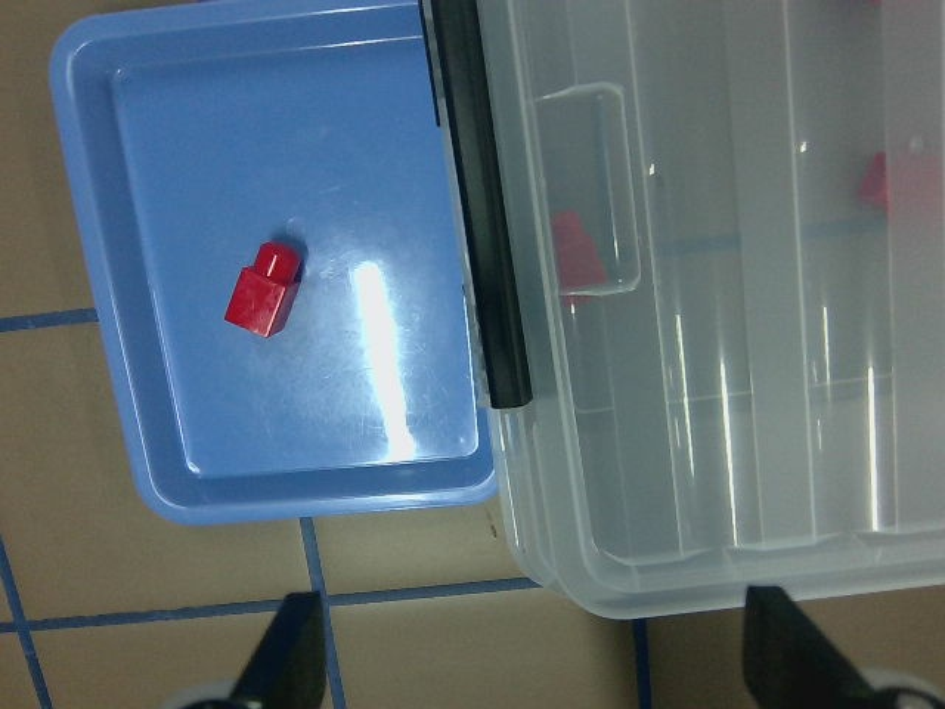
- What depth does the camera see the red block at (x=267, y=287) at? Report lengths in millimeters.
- Around 433 millimeters
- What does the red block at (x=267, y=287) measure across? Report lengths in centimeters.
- Around 3.5 centimeters
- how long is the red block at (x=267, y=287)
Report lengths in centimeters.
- Around 5.9 centimeters
